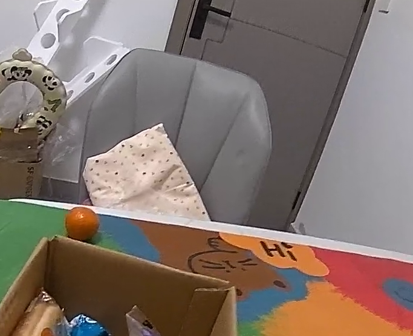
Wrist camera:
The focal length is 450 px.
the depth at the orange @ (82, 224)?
20.8 inches.

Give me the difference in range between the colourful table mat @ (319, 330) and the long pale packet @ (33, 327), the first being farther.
8.6 inches.

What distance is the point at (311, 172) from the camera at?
91.1 inches.

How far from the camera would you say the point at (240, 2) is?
76.4 inches.

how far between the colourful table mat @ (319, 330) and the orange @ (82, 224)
12.3 inches.

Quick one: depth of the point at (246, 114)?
46.1 inches.

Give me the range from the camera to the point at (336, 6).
79.0 inches.

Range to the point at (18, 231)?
20.3 inches.

